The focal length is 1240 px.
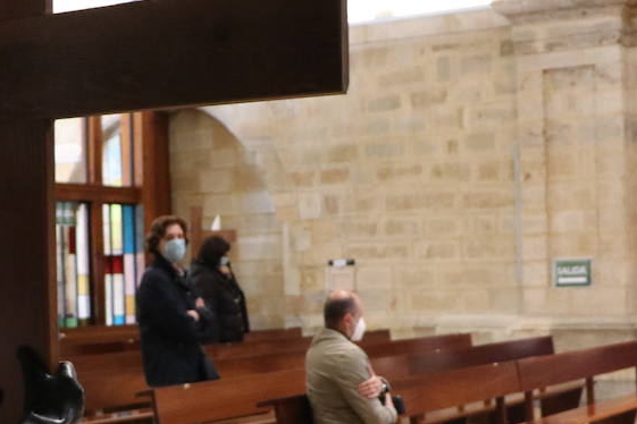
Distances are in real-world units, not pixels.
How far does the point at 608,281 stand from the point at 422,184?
8.32 ft

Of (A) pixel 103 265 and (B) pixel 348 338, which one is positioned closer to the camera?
(B) pixel 348 338

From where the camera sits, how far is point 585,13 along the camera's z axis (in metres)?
11.4

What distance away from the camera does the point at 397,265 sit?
13.3m

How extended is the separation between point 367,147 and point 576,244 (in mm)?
2878

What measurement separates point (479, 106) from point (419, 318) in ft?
7.52

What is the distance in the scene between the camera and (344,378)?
5.60 metres

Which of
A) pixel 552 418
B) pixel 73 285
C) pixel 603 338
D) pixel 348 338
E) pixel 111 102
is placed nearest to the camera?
pixel 111 102

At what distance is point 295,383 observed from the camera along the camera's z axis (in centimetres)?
701

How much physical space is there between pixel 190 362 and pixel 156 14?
17.2ft

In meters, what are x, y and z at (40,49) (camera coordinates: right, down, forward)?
(-0.41, -0.24, 1.83)

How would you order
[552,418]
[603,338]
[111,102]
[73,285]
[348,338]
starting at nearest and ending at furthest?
1. [111,102]
2. [348,338]
3. [552,418]
4. [603,338]
5. [73,285]

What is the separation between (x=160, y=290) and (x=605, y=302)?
19.2 ft

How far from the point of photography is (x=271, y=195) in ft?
46.1

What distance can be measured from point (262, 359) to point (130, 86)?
22.7ft

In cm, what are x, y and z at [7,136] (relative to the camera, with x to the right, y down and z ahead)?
(-46, -11, 185)

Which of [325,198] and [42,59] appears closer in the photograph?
[42,59]

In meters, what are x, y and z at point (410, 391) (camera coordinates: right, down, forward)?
(0.47, 0.92, 6.32)

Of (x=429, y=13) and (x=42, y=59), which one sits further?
(x=429, y=13)

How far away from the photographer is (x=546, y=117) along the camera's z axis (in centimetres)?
1173

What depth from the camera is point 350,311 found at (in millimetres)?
5714

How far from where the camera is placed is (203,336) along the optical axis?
745cm

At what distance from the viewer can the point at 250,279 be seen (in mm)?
14193
